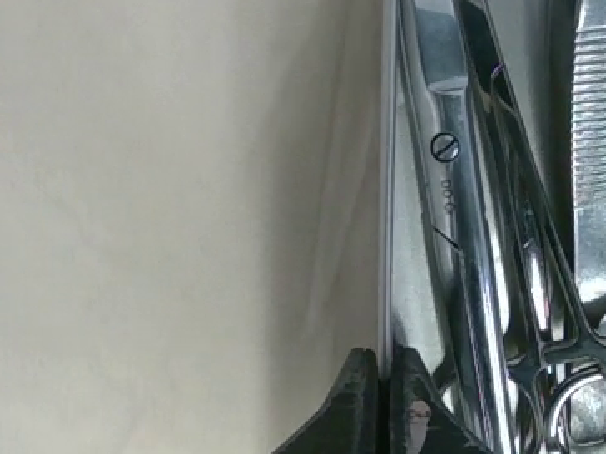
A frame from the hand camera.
Is the camera more than 10cm away from pixel (142,40)? Answer: yes
Please verify whether the lens is less than 20cm from pixel (430,137). Answer: yes
How far is pixel (551,157) from where the picture was taken? (in centimeters) Answer: 14.1cm
Camera distance of pixel (417,178)? (in centimeters) Answer: 14.5cm
